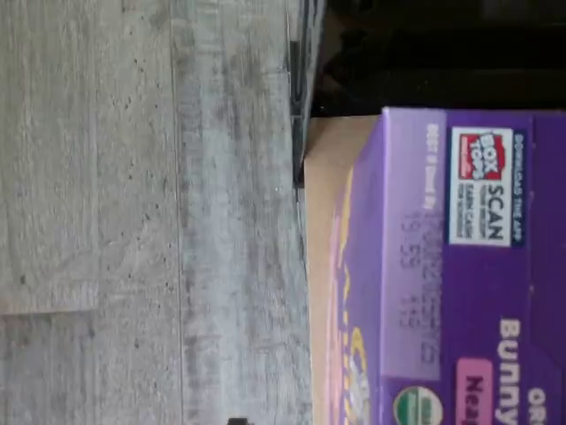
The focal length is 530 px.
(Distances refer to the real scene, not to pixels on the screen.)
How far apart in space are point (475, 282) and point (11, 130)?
0.375 m

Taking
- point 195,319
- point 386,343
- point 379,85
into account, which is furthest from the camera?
point 195,319

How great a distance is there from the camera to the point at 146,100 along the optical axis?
39.3 centimetres

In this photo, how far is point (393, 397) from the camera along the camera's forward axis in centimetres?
11.1

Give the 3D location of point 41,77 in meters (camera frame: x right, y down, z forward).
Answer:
(-0.182, -0.105, 0.392)

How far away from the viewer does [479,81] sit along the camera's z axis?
27.5cm

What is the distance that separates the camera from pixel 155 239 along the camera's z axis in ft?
1.260

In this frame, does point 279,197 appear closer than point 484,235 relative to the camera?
No

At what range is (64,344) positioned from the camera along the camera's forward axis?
1.233ft

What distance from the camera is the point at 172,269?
38.3 cm

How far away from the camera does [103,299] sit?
379 mm

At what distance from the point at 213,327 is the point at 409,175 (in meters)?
0.290

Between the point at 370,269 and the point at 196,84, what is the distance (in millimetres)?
303

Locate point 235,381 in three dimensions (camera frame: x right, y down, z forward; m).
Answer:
(-0.039, 0.112, 0.377)

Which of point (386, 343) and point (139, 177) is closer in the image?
point (386, 343)

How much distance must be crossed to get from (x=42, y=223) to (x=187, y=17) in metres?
0.183

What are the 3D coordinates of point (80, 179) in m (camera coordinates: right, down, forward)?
(-0.151, -0.031, 0.387)

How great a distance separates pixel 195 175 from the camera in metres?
0.389

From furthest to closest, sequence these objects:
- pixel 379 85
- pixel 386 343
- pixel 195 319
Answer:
pixel 195 319
pixel 379 85
pixel 386 343

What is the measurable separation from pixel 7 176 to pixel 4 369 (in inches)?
5.34

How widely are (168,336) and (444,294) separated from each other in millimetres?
299

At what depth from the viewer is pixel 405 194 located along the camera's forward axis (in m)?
0.114

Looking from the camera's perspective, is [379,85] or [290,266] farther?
[290,266]
